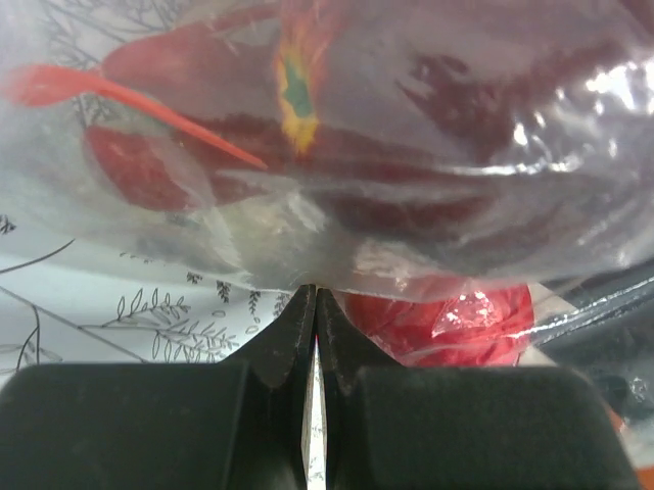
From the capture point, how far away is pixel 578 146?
13.4 cm

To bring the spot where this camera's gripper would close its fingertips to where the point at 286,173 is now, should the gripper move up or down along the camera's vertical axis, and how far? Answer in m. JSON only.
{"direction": "up", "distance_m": 0.041}

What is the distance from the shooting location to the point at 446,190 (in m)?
0.131

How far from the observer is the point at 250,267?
0.453 feet

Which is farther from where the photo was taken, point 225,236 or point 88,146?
point 225,236

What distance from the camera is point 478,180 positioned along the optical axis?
0.131 metres

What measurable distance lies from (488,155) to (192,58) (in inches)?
3.70

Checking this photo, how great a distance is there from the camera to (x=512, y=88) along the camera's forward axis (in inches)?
4.86

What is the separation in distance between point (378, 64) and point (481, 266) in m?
0.082

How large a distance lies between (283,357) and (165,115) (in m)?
0.072

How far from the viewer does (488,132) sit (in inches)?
4.97

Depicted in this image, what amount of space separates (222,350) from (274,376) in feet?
0.294

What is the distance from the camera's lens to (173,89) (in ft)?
0.349

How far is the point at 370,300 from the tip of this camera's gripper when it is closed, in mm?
23

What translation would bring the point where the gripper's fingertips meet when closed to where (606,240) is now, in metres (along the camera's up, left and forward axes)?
(0.021, -0.112, 0.004)

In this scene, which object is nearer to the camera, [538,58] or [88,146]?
[88,146]

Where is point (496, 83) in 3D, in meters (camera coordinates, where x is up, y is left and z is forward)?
(0.051, -0.054, 0.122)

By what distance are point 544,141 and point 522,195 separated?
0.019 metres

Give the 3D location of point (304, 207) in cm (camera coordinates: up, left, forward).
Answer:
(1.3, 0.5, 13.0)

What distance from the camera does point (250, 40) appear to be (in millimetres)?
109

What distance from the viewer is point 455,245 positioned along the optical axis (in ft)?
0.465

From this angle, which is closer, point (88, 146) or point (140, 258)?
point (88, 146)

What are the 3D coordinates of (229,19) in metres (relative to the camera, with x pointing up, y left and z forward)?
(0.061, 0.024, 0.106)

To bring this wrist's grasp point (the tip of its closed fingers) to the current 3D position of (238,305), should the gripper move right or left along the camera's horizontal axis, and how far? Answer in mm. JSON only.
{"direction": "left", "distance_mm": 29}

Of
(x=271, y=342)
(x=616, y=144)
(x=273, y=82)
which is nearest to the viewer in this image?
(x=271, y=342)

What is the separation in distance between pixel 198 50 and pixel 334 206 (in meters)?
0.059

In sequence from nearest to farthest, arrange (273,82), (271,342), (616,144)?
(271,342), (273,82), (616,144)
